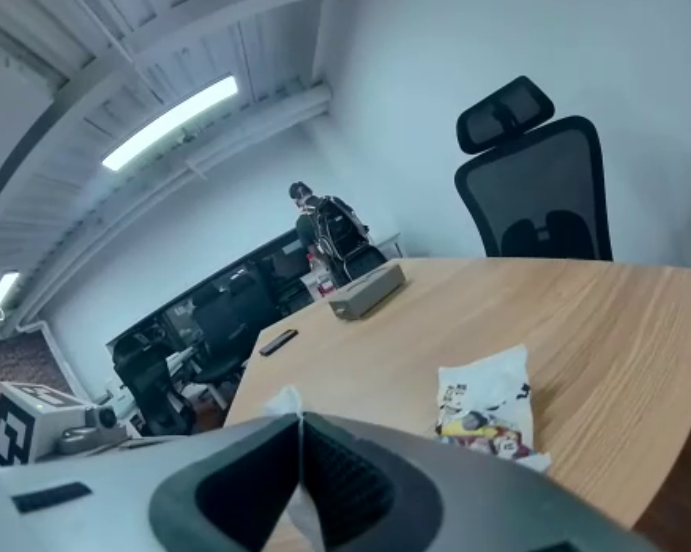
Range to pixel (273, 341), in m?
0.83 m
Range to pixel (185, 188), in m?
2.53 m
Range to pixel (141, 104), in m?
1.43 m
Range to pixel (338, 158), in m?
2.67 m
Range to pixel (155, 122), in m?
1.23 m
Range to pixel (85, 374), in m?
2.20 m
